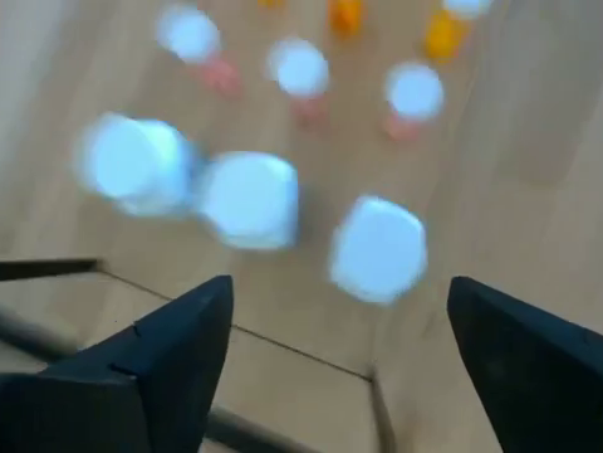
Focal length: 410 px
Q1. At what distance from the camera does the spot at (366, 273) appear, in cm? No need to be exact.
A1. About 18 cm.

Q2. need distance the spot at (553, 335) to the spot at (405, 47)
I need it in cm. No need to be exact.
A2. Roughly 24 cm in a straight line.

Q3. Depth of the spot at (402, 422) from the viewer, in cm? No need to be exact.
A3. That's 30 cm.

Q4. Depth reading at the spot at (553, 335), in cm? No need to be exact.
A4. About 7 cm.

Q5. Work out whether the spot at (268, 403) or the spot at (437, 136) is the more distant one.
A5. Looks like the spot at (268, 403).

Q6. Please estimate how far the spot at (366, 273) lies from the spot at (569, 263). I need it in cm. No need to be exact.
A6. It comes to 20 cm.

